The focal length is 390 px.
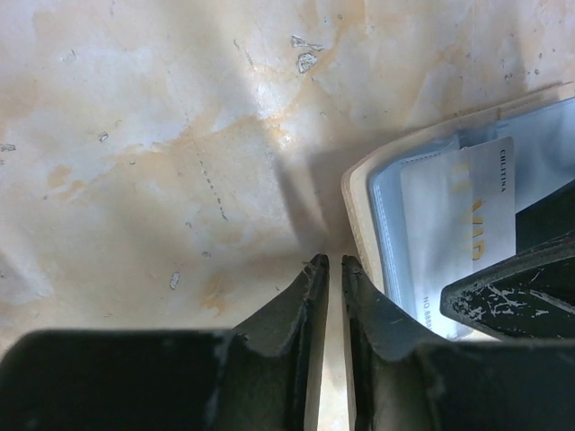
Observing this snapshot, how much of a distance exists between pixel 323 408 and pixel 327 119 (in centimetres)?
12.3

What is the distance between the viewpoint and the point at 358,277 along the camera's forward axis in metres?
0.13

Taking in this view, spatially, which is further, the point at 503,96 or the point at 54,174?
the point at 503,96

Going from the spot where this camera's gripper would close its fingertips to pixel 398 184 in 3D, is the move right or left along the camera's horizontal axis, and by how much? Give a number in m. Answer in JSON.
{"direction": "right", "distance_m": 0.025}

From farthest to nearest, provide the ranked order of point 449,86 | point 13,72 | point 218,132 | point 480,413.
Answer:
1. point 449,86
2. point 218,132
3. point 13,72
4. point 480,413

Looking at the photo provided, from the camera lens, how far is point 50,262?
0.12 m

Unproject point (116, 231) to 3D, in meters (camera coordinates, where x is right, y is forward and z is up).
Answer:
(-0.050, 0.122, -0.005)

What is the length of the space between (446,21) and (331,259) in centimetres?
10.3

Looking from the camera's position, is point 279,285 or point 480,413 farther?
point 279,285

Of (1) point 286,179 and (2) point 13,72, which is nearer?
(2) point 13,72

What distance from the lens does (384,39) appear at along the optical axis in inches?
5.37

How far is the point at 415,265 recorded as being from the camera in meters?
0.15

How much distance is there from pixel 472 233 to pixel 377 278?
0.222ft

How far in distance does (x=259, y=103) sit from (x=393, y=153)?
5.4cm

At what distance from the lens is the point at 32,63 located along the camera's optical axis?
10.5 cm

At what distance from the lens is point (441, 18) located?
14.2 cm

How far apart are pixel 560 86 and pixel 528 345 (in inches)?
7.77

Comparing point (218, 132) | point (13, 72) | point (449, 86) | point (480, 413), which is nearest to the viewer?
point (480, 413)

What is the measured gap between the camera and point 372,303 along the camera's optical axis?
0.10 m

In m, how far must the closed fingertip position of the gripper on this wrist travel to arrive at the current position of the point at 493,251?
0.08

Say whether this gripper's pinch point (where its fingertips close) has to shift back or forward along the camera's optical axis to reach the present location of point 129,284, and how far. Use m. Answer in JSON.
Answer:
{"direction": "back", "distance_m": 0.021}

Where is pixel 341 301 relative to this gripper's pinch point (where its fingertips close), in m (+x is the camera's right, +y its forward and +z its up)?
(0.005, 0.002, -0.014)

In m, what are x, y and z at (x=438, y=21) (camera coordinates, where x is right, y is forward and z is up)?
(0.058, 0.142, 0.075)

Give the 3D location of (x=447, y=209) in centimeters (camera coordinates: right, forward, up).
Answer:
(6.5, 15.0, 0.2)

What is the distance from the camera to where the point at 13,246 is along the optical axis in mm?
113

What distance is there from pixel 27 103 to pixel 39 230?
0.111ft

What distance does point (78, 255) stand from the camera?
12.0 centimetres
